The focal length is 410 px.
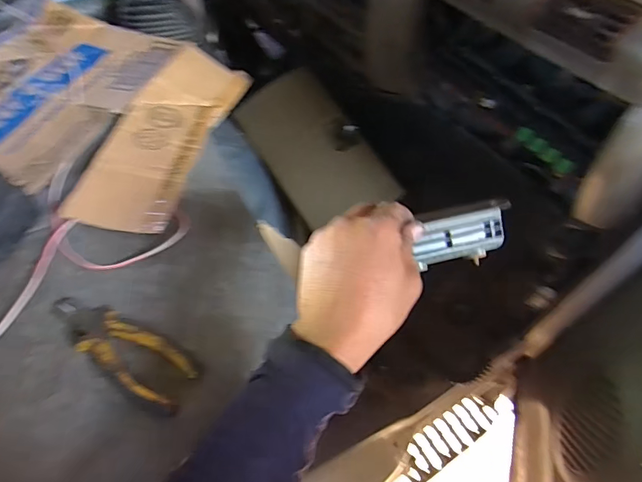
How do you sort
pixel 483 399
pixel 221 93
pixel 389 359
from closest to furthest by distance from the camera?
pixel 221 93 < pixel 389 359 < pixel 483 399

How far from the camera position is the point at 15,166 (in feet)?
1.679

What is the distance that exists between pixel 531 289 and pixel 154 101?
0.748 metres

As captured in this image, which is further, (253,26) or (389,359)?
(253,26)

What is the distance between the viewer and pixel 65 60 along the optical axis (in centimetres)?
63.2

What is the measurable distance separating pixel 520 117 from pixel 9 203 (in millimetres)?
679

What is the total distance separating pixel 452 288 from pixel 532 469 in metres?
0.349

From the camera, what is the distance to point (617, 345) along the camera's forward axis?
568 mm

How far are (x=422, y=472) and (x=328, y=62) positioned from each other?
998 millimetres

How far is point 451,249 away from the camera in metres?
0.366

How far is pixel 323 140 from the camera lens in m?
0.826

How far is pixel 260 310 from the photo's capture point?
421mm

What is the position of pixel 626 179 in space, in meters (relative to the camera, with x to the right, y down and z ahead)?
(0.397, -0.079, 0.555)

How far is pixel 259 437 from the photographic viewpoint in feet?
0.834

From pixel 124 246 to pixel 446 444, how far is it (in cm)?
97.1

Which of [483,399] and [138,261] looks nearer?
[138,261]

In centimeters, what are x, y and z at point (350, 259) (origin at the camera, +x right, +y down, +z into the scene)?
(2.0, 1.3, 27.6)

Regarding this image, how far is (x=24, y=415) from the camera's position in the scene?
0.322 metres

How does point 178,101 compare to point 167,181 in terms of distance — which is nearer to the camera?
point 167,181

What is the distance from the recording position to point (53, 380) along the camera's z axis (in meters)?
0.342

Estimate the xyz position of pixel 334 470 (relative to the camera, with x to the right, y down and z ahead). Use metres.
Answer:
(0.023, 0.417, 0.726)

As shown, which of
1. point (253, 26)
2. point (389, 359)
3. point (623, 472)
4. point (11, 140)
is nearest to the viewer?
point (623, 472)

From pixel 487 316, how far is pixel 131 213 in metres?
0.714
